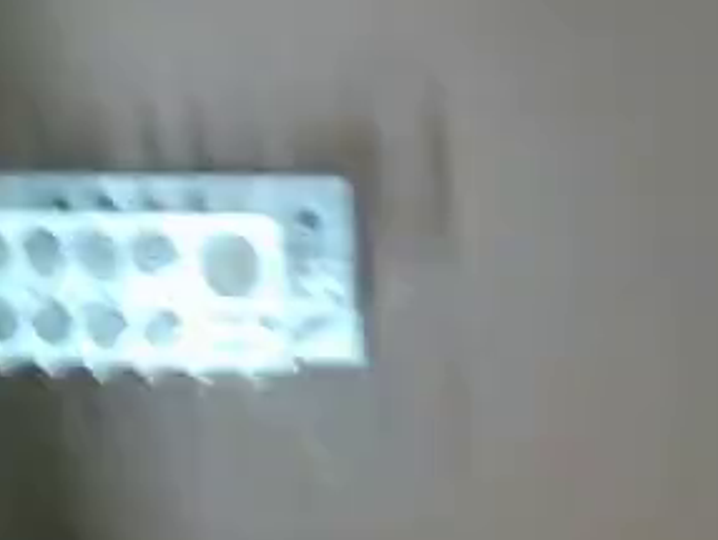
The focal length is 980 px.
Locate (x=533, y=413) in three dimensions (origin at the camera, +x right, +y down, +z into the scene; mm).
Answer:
(92, 75, 501)

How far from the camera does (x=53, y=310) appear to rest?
0.466 metres

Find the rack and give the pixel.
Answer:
(109,287)

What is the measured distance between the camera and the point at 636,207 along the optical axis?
1.497 feet

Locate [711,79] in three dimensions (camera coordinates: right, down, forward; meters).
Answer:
(0.162, -0.088, 0.430)

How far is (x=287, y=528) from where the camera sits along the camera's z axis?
57.0cm

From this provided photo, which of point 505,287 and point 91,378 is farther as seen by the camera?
point 91,378

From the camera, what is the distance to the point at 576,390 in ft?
1.609

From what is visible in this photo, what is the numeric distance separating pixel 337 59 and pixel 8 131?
0.196m

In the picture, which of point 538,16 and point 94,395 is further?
point 94,395

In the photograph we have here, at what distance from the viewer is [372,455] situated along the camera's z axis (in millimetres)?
540

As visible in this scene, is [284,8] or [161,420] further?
[161,420]

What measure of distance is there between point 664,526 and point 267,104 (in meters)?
0.301

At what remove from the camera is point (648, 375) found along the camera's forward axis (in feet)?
1.560

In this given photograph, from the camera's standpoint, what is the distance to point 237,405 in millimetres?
560

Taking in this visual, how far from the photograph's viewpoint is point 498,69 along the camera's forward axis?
0.463 meters

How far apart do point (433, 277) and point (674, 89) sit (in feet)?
0.502

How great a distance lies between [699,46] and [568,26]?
0.061m
